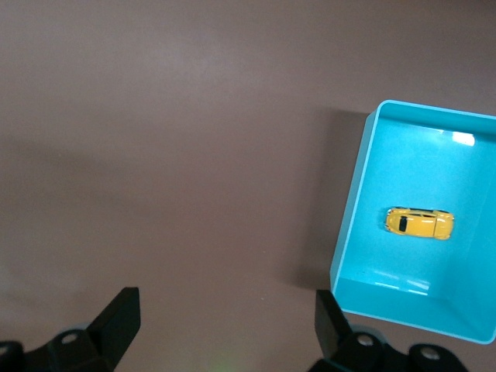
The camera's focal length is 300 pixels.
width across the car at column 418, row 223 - 46mm
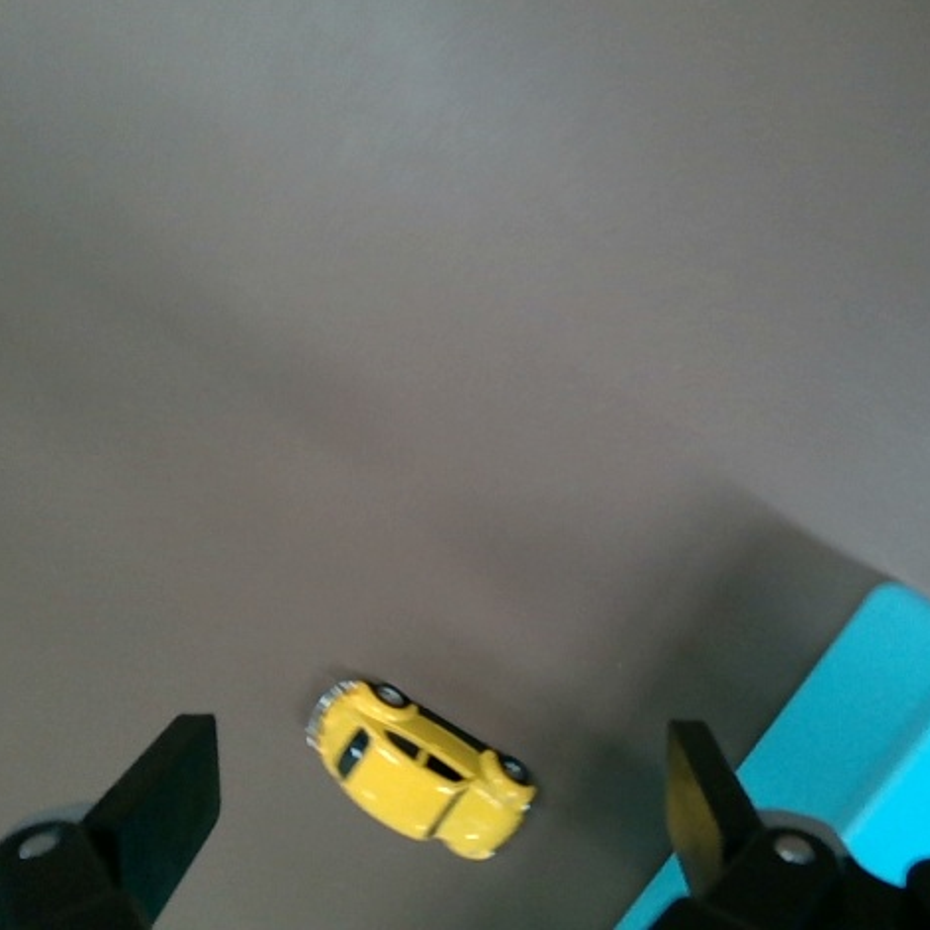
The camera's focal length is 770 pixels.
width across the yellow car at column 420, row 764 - 51mm
